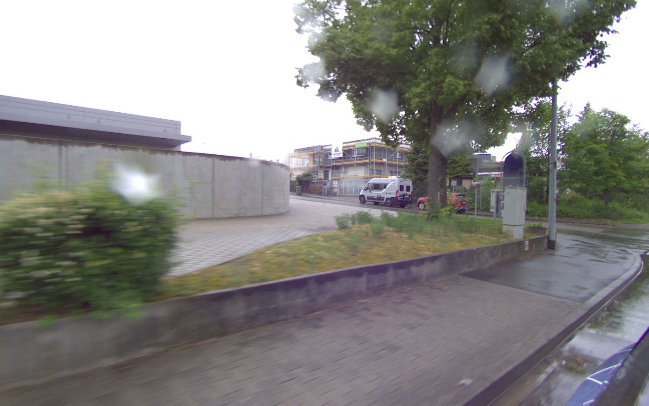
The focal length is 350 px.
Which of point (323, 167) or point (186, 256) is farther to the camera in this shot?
point (323, 167)

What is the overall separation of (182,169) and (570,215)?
27400 mm

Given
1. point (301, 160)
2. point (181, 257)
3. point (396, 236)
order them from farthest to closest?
point (301, 160) → point (396, 236) → point (181, 257)

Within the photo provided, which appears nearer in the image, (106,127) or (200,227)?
(200,227)

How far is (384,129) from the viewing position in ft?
51.6

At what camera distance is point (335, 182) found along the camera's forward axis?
4727cm

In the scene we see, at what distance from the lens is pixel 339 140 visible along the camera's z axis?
2036 inches

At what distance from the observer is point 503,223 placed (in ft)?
33.9

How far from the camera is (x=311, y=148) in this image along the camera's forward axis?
56560 mm

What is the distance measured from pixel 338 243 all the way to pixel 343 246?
133 mm

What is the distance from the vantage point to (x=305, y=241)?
5852mm

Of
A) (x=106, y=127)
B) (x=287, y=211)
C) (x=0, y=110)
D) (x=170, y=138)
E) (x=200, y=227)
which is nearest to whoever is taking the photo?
(x=200, y=227)

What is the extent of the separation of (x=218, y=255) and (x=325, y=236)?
1935 millimetres

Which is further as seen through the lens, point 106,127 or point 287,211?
point 106,127

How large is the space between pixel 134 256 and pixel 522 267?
7174 millimetres

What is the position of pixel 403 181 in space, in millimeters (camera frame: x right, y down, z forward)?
(6874, -1836, 30862)

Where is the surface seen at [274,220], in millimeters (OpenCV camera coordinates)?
(-1767, 605, 12469)

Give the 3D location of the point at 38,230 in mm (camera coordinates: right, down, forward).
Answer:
(-2024, 185, 2436)

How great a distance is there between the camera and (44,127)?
30118 mm

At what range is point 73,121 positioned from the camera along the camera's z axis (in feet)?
89.8

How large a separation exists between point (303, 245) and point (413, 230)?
3445 mm

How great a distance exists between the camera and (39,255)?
2.47 meters

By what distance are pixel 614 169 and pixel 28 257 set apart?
3412cm
